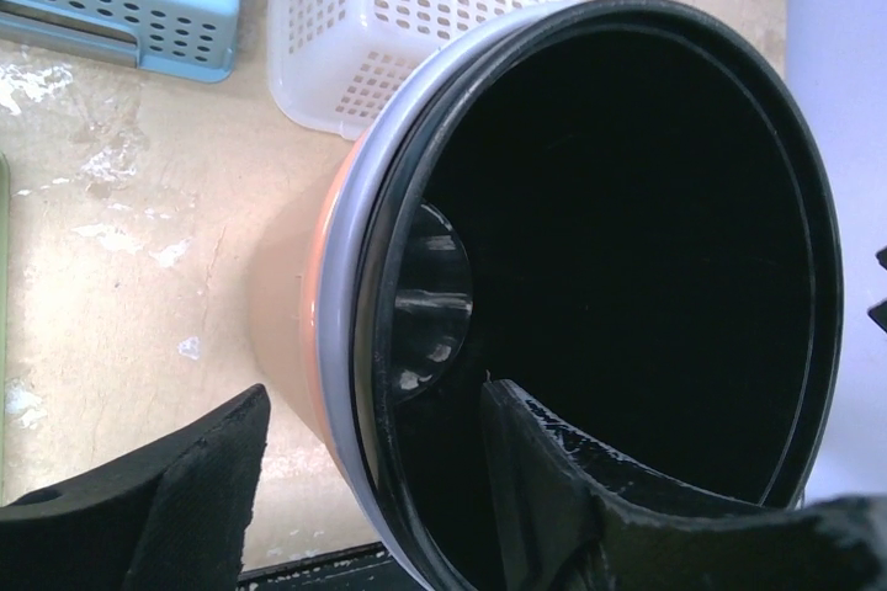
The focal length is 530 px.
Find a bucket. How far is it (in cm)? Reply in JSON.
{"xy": [566, 237], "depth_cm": 32.6}
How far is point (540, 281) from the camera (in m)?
0.35
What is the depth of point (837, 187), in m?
0.70
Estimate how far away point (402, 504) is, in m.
0.15
